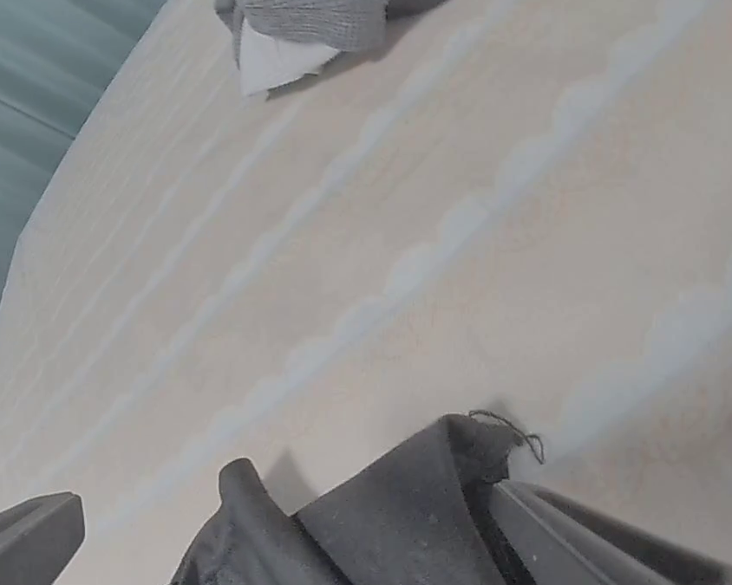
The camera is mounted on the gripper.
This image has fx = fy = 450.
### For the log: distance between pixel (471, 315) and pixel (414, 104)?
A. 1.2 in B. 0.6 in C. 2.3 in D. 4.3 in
D

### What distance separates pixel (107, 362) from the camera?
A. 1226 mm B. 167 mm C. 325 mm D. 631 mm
C

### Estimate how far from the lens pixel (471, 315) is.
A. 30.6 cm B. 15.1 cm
B

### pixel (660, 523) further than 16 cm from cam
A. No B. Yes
A

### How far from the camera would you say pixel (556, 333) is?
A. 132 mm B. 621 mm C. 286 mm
A

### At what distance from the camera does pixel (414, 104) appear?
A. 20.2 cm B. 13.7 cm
A

